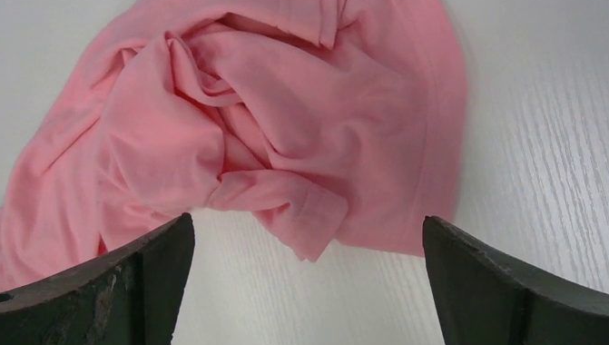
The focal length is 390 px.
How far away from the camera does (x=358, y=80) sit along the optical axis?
0.743 feet

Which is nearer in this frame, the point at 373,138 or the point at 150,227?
the point at 373,138

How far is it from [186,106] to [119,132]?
0.052 m

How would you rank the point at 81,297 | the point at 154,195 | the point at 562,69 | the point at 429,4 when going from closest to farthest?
the point at 81,297 < the point at 562,69 < the point at 429,4 < the point at 154,195

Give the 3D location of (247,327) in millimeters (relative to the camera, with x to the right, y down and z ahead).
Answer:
(-39, 107, 272)

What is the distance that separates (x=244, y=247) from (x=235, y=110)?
0.312 feet

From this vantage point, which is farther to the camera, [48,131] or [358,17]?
[48,131]

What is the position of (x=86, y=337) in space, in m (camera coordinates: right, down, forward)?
(-0.043, 0.033, 0.079)

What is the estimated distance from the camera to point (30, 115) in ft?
1.106

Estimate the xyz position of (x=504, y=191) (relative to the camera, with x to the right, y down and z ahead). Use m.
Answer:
(0.106, 0.010, 0.204)

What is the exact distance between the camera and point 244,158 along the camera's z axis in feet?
0.753

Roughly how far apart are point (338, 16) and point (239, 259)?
16.8 centimetres

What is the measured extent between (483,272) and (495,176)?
127 mm

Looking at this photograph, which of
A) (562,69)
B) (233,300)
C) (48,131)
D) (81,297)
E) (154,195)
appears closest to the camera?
(81,297)

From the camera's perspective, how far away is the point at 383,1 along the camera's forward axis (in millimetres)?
219

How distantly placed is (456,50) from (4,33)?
36.7 cm

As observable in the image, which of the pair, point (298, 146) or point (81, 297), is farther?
point (298, 146)

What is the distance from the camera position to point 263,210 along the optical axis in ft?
0.730

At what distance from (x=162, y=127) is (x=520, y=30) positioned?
20.1 centimetres

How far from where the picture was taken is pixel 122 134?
0.241 metres

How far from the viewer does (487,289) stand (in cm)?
9.2

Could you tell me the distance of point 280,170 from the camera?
0.221m

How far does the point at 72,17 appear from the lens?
309 millimetres
